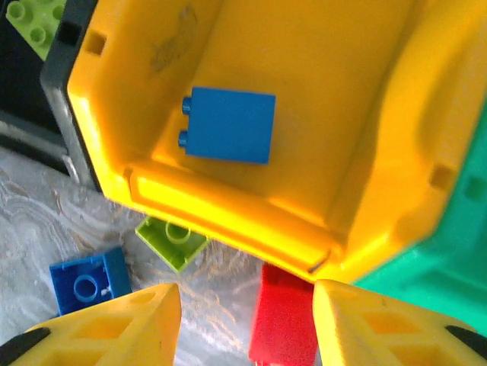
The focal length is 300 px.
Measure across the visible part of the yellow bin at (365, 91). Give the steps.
Physical span ≈ 12.7 cm
Opposite edges: (84, 141), (469, 141)
Span in the image = 469 − 84 = 385 px
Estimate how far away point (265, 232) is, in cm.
12.4
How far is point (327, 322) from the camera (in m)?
0.080
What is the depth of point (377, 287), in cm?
11.5
